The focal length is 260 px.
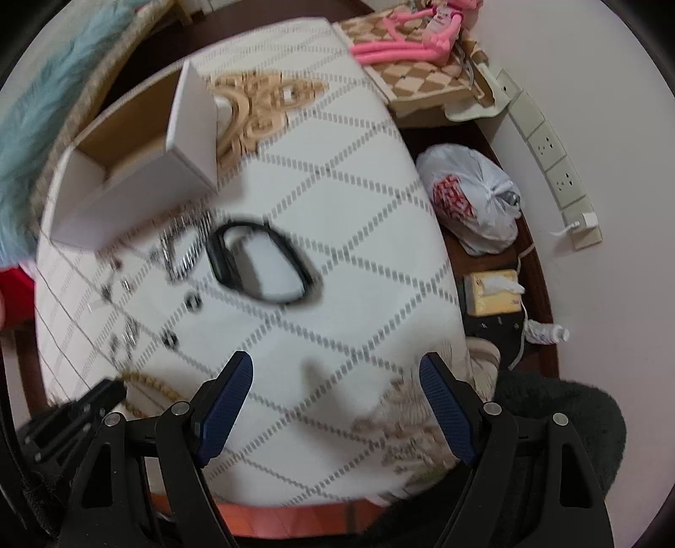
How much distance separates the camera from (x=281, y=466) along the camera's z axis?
0.158 m

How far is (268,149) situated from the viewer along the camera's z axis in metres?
0.190

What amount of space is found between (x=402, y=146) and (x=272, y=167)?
0.347 ft

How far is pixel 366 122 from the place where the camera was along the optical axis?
7.37 inches

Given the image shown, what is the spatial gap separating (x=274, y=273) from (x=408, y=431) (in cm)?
14.5

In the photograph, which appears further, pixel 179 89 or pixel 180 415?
pixel 179 89

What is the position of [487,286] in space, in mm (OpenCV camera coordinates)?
(331, 1, 498)

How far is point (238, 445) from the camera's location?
0.531 ft

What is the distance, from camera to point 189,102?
136mm

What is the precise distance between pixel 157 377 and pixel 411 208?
24.4 centimetres

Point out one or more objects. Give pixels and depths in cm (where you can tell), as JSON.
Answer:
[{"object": "tissue box", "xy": [492, 293], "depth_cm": 49.9}, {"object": "black wristband", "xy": [262, 264], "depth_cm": 17.7}, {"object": "pink toy", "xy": [405, 42]}, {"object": "white quilted cover", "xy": [359, 190], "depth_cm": 17.9}, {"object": "wall power strip", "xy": [549, 148]}, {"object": "plastic bag", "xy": [473, 198], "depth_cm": 43.4}]

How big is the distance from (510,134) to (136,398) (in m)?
0.821

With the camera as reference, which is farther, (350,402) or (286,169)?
(286,169)

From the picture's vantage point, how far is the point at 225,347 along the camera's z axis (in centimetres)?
17.2

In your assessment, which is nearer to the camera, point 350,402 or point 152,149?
point 350,402

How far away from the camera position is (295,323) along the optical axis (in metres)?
0.171

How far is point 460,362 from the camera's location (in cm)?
15.9

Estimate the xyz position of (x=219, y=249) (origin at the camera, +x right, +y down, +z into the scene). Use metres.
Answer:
(-0.074, -0.023, 0.152)
